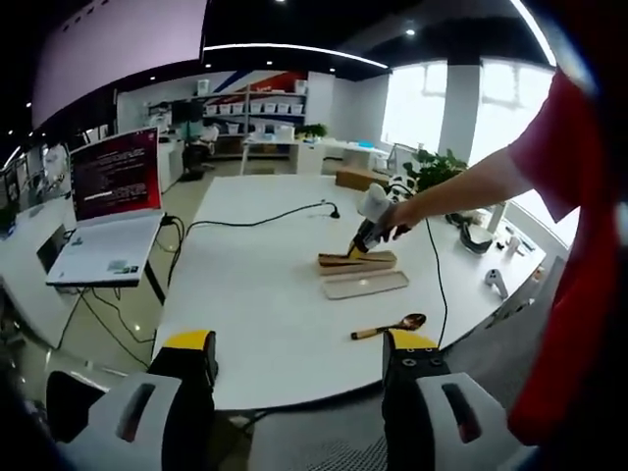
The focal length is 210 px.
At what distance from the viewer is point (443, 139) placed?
2449 mm

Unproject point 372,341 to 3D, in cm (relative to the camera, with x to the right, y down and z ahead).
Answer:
(12.6, 20.2, 35.8)

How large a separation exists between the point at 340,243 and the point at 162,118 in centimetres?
499.1

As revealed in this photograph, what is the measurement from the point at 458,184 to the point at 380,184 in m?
0.793

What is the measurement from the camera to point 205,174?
3.779 meters

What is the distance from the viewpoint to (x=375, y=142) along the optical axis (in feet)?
14.512

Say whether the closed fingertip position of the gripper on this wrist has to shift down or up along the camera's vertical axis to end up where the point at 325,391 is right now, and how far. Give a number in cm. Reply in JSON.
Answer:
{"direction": "down", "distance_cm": 19.7}

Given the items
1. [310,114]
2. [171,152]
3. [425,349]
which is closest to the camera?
[425,349]

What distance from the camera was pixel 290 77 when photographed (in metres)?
4.494

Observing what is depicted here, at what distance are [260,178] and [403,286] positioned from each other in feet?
3.150

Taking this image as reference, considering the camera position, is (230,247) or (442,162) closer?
(230,247)

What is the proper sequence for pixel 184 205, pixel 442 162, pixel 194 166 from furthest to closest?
1. pixel 194 166
2. pixel 184 205
3. pixel 442 162

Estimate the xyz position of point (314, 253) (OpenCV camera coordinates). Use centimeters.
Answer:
(1.8, 4.2, 58.9)

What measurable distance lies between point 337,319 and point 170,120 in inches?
195.14

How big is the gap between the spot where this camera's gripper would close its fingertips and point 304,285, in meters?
0.360

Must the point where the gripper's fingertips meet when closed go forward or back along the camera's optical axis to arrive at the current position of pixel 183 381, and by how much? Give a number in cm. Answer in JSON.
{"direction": "back", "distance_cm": 6.9}

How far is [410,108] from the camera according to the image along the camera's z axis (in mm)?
3105

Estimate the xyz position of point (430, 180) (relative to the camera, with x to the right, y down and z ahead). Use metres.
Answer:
(0.655, -0.314, 0.941)

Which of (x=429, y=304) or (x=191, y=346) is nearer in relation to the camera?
(x=191, y=346)

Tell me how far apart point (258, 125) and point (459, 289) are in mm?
5530

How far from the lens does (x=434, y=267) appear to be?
1.900 feet

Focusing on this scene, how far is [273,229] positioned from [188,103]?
3952mm

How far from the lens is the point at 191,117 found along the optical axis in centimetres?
298.9

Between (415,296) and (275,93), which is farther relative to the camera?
(275,93)

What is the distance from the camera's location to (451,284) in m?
0.512

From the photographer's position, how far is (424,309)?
0.431 meters

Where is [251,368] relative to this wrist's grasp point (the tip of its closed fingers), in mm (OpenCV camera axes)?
(-93, 169, 169)
